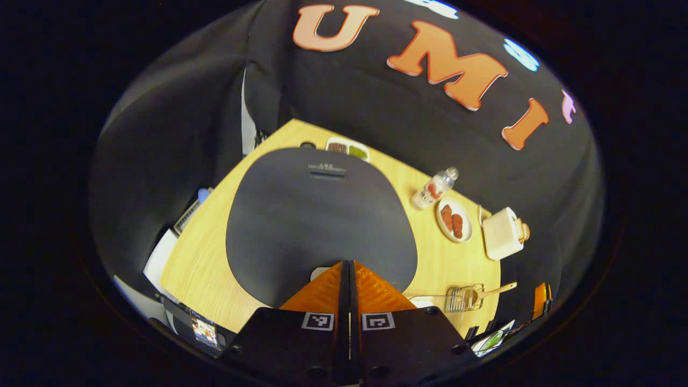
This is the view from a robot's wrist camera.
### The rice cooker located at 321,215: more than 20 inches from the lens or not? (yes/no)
No

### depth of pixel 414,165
27.2 inches

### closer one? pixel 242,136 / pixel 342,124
Pixel 342,124

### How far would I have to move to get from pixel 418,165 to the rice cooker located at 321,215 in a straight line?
24.3 inches

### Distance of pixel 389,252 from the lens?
7.4 inches

